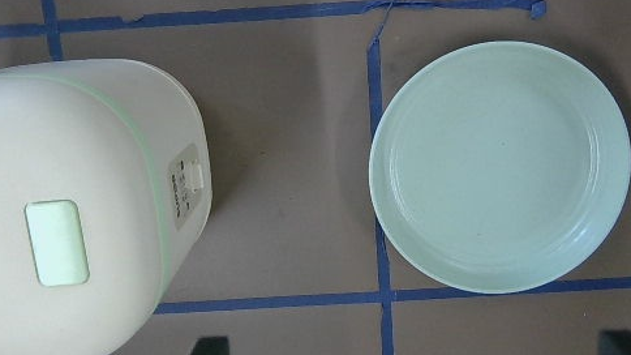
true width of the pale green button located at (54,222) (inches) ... 1
